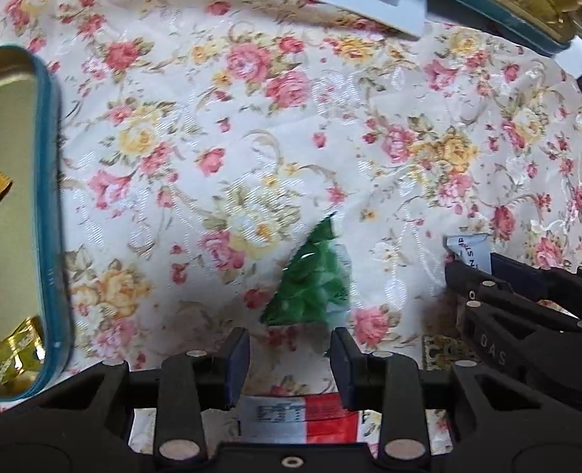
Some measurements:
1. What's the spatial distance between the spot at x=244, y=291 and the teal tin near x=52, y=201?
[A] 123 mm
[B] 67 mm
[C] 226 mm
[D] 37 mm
[A] 123 mm
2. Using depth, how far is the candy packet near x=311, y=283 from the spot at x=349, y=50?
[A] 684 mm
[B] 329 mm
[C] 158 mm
[C] 158 mm
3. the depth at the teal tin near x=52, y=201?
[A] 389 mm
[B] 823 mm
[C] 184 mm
[C] 184 mm
